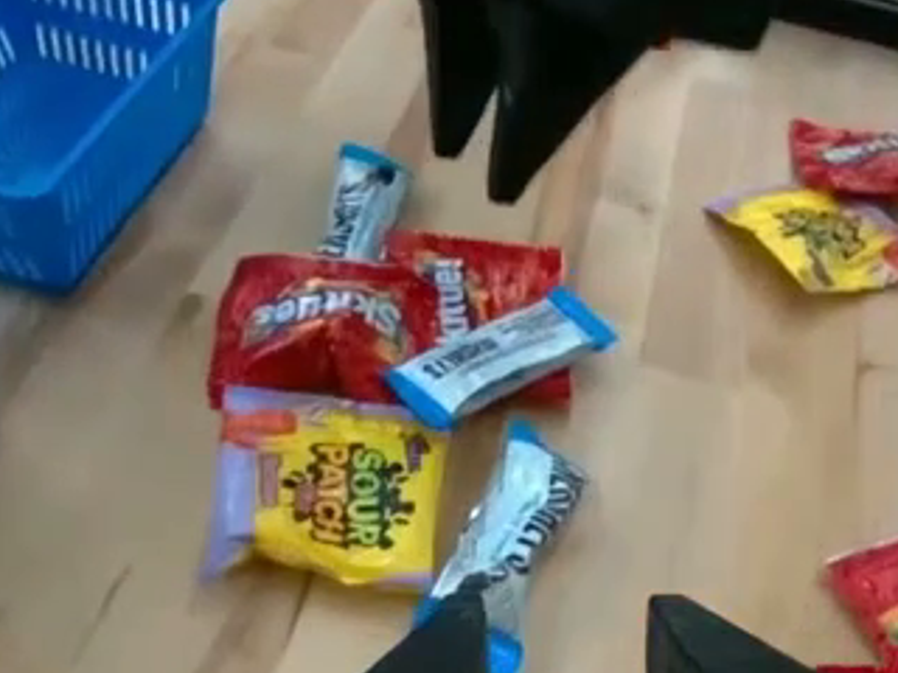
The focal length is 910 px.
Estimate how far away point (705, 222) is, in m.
0.410
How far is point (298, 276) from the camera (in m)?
0.330
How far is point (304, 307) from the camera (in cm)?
31.9
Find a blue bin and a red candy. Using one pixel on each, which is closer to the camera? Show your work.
Blue bin: at (9, 77), depth: about 39.7 cm
Red candy: at (326, 321), depth: about 31.4 cm
Comparison: 31.4 < 39.7
Closer to the camera: red candy
